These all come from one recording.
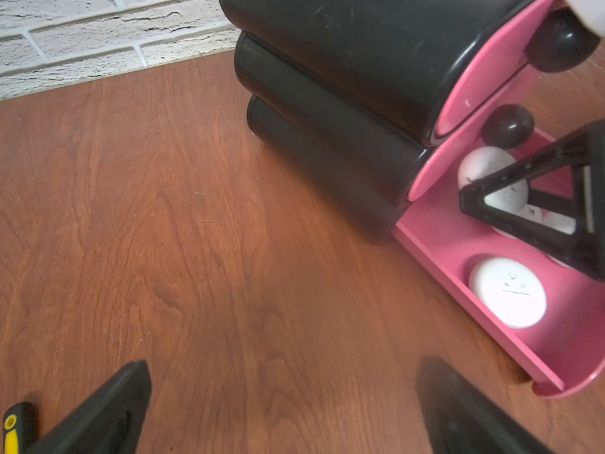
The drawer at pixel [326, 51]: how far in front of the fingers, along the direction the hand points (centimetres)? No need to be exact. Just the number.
12
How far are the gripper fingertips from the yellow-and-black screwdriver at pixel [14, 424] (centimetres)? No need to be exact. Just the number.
24
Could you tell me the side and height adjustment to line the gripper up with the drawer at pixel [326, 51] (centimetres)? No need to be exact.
2 right, 9 up
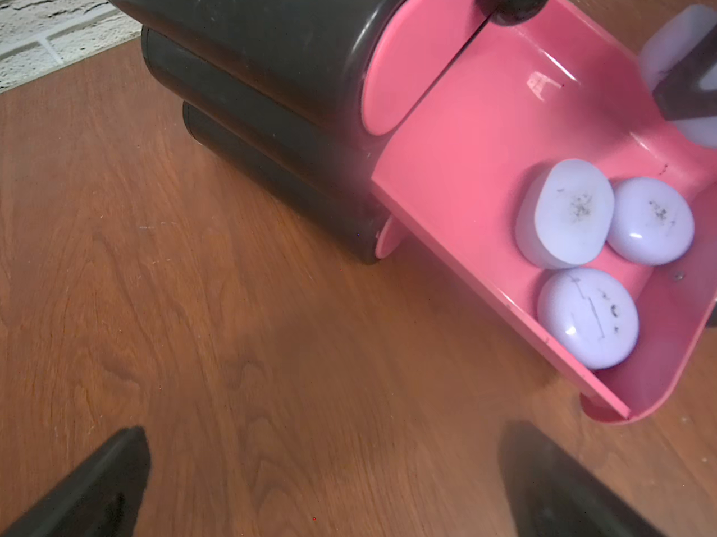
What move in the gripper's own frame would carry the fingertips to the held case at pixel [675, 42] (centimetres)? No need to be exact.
17 right, 8 up, 14 forward
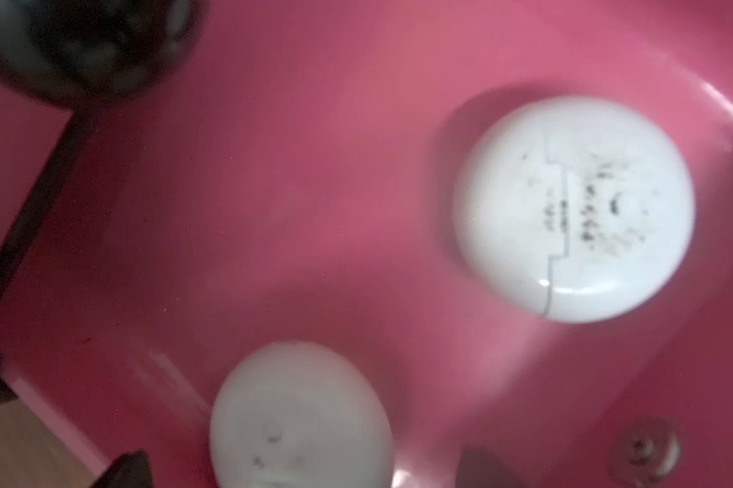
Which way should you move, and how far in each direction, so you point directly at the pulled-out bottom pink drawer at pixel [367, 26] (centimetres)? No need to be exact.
2 right, 8 up
